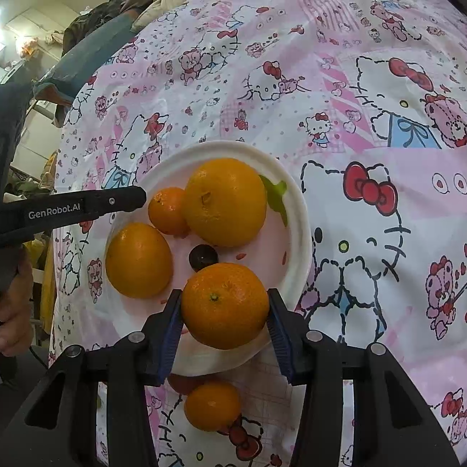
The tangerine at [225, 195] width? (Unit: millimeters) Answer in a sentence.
The estimated width of the tangerine at [225, 195] is 57 millimeters.
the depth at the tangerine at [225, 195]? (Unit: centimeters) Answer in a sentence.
The depth of the tangerine at [225, 195] is 13.5 centimeters.
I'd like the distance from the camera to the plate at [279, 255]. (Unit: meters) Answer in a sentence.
The camera is separated from the plate at [279, 255] by 0.149 meters.
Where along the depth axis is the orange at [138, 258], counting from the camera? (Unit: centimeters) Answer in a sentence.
Relative to the camera, the orange at [138, 258] sits at a depth of 15.9 centimeters.
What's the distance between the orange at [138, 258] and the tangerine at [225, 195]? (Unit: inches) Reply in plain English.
Straight-line distance, the orange at [138, 258] to the tangerine at [225, 195]: 3.2 inches.
